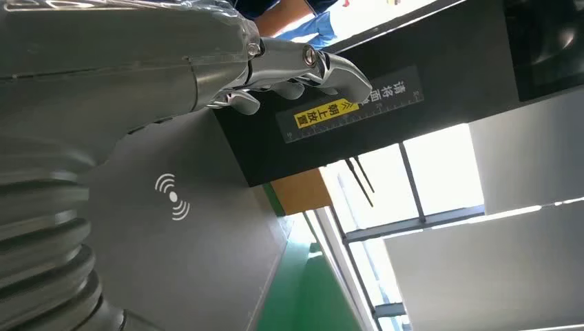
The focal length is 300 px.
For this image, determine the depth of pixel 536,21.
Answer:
about 332 mm
